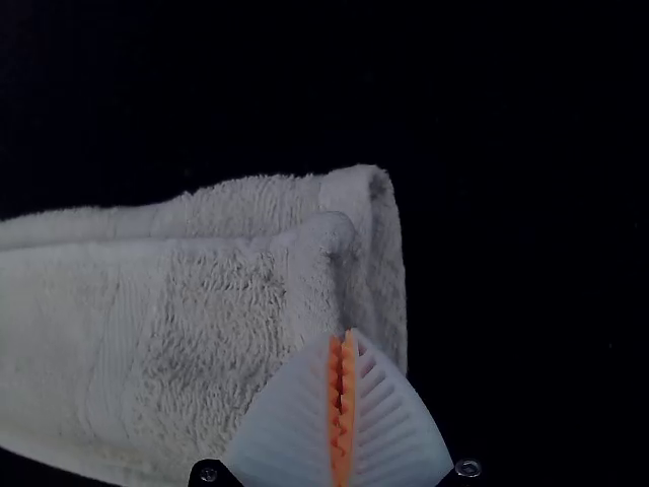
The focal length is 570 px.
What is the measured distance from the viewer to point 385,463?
0.343 ft

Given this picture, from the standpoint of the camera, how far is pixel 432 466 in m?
0.10

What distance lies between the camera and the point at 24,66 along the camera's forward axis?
27.5 cm
